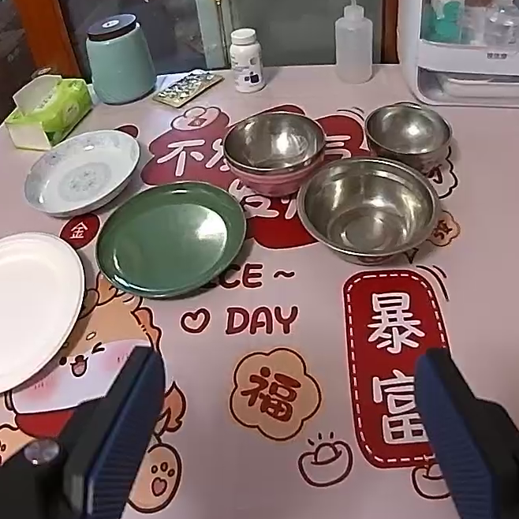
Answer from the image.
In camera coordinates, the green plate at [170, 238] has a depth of 544 mm.
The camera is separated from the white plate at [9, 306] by 492 mm.
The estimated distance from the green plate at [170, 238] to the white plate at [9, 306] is 214 mm.
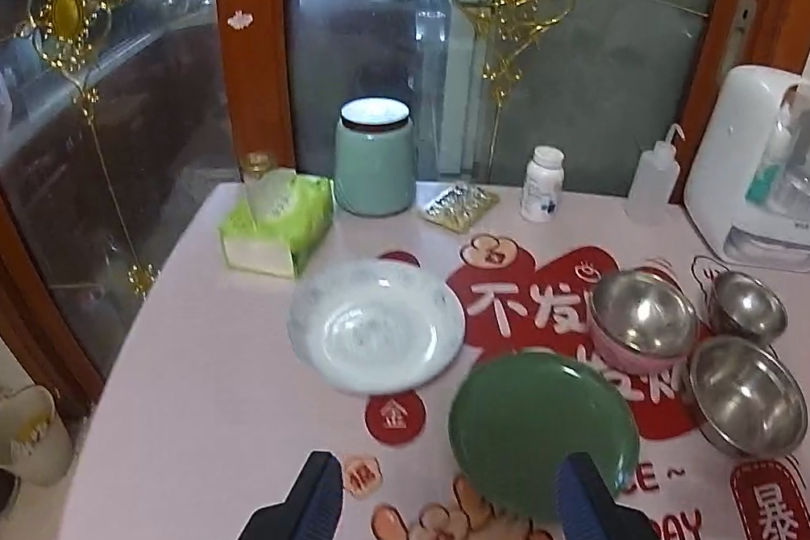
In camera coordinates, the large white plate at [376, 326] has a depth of 510 mm.
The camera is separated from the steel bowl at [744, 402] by 478 mm.
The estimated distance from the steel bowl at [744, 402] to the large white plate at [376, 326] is 414 mm.
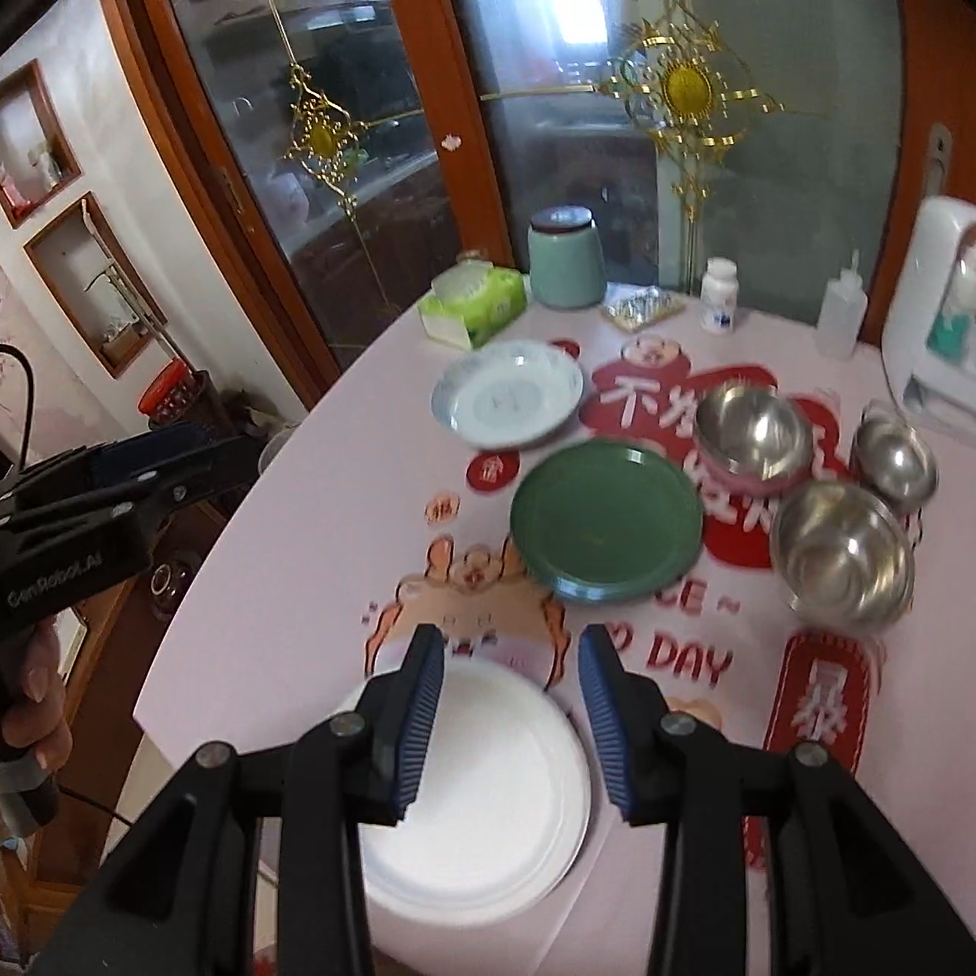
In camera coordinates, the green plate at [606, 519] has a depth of 423 mm.
